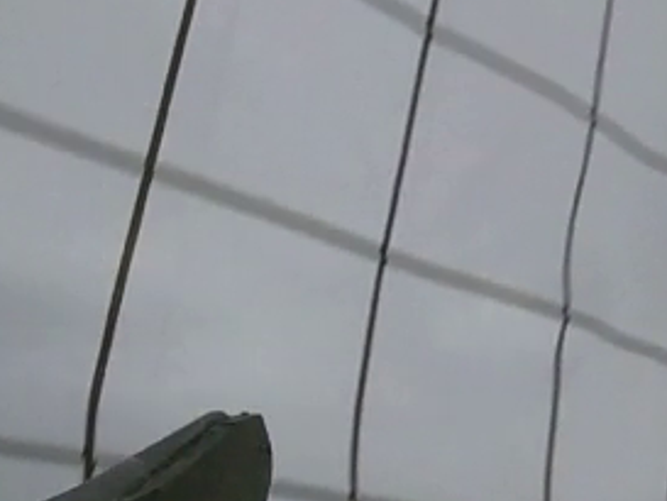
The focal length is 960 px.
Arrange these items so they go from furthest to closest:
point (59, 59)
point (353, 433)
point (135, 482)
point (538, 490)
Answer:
1. point (538, 490)
2. point (353, 433)
3. point (59, 59)
4. point (135, 482)

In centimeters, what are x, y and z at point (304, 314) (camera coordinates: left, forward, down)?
(0.8, 30.1, 2.0)

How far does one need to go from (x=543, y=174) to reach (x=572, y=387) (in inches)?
3.26

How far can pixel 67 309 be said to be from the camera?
10.42 inches

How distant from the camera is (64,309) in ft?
0.867

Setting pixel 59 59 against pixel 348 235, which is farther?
pixel 348 235

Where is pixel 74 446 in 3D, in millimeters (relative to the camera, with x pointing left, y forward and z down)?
(66, 260, 51)

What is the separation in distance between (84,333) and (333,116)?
0.343 feet

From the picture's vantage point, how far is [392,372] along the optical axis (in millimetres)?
316

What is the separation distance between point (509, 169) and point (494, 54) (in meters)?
0.042

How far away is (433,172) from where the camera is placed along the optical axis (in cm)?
33.4

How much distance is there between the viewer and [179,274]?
28.2 centimetres

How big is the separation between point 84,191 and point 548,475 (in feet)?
0.629

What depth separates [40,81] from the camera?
268 millimetres

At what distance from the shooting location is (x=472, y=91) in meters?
0.347

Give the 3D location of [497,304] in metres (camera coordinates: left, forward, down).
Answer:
(-0.060, 0.344, 0.019)

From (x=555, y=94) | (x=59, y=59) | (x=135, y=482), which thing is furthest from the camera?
(x=555, y=94)

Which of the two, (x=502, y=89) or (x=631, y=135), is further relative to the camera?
(x=631, y=135)

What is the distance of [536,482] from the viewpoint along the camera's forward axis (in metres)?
0.343

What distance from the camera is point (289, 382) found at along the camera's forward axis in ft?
0.970

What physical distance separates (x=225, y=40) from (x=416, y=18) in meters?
0.074

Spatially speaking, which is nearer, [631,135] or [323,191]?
[323,191]

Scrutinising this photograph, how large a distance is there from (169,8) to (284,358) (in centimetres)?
10.6
